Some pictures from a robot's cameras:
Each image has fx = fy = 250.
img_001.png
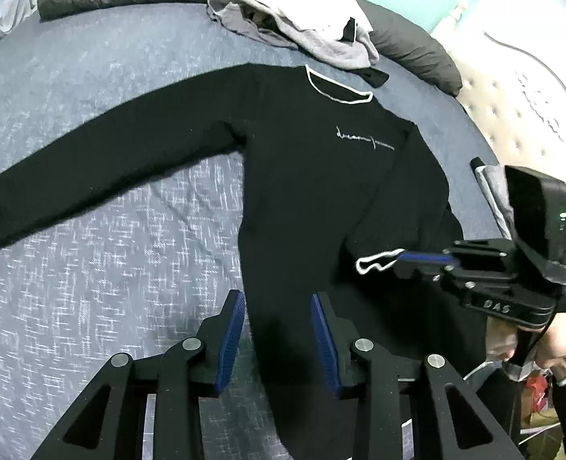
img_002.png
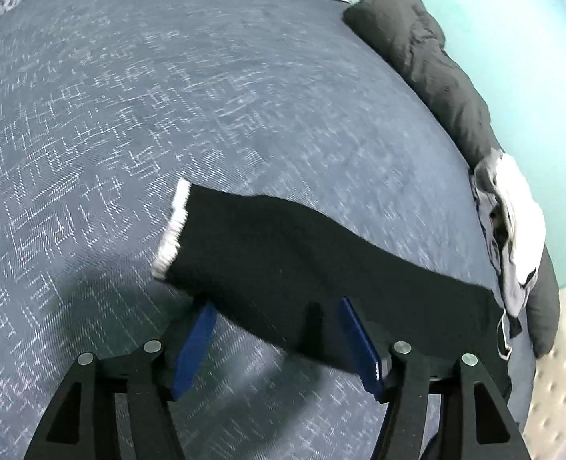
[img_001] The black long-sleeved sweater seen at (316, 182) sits 304 mm from the camera.
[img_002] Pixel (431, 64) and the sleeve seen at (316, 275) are 702 mm apart.
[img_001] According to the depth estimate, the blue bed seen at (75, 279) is 158 mm from the camera.
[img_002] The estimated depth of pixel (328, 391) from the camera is 134 mm.
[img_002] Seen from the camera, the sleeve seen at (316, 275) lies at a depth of 148 mm.
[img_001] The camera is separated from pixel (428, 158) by 459 mm.
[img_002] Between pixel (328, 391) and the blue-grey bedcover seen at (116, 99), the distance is 238 mm.
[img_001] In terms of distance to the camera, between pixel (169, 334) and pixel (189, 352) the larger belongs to pixel (169, 334).
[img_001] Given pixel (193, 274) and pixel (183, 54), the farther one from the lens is pixel (183, 54).
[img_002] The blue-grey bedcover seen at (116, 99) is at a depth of 119 mm.
